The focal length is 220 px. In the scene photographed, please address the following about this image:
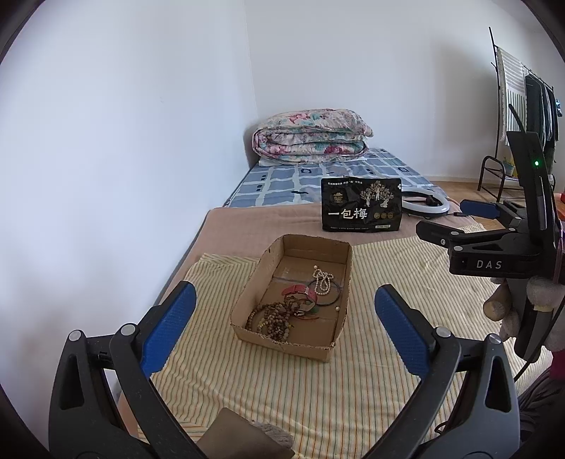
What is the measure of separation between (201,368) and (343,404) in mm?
232

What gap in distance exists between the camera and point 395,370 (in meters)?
0.250

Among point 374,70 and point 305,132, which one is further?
point 374,70

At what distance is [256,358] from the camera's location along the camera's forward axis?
30.5 cm

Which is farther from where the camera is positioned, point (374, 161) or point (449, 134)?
point (449, 134)

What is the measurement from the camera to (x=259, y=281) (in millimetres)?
415

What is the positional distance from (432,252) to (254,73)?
169.0 cm

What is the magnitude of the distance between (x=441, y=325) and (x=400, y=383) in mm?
146

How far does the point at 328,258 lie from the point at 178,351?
0.378m

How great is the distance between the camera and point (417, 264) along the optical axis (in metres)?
0.443

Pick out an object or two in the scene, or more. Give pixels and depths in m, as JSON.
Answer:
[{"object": "jewelry box", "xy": [312, 332], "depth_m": 0.338}]

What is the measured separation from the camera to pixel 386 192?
1.828 feet

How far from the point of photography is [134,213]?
0.386 metres

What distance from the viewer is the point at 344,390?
0.794ft

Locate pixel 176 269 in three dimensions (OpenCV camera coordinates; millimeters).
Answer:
(-292, 128, 536)

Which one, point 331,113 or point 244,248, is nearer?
point 244,248

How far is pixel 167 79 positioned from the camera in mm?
449

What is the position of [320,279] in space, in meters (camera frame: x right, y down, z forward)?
(0.077, 0.118, 0.444)
